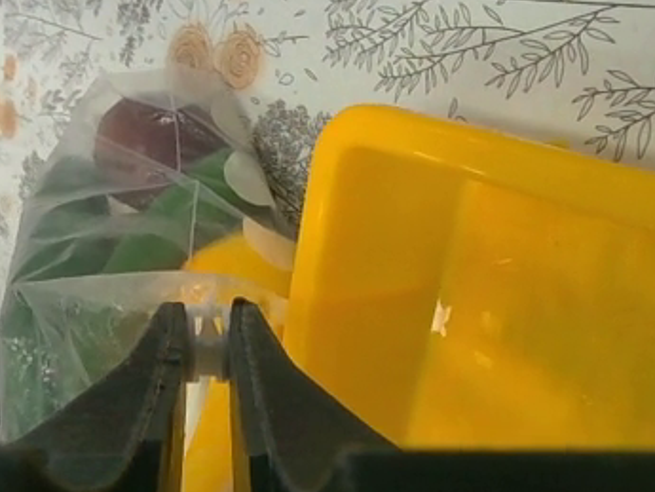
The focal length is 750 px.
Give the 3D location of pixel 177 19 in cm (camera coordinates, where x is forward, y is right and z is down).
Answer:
(37.1, -7.6, -11.5)

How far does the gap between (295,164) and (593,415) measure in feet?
0.493

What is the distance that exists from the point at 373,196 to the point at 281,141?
0.106 m

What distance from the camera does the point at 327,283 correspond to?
0.752 feet

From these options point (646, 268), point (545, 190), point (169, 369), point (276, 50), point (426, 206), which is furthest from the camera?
point (276, 50)

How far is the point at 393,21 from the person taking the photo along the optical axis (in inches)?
10.89

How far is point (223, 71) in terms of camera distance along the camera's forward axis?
34.8 centimetres

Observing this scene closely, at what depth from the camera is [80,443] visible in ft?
0.250

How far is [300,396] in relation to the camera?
9.6 centimetres

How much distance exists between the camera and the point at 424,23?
0.267 metres

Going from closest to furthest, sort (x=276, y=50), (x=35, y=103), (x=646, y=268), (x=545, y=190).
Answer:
(x=545, y=190) < (x=646, y=268) < (x=276, y=50) < (x=35, y=103)

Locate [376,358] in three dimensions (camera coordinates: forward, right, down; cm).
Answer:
(25.7, 1.6, 3.7)

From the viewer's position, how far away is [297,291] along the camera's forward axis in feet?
0.762

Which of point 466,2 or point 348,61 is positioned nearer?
point 466,2

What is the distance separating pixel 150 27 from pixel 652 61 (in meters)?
0.259

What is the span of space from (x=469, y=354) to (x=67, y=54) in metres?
0.331

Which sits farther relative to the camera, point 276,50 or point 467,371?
point 276,50

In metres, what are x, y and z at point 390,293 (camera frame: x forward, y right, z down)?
(0.251, 0.020, 0.015)

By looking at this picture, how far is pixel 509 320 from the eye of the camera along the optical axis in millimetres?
253

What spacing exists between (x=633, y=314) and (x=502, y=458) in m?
0.206

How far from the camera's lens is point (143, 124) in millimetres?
327

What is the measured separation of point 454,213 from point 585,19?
0.234 feet

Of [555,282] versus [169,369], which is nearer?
[169,369]
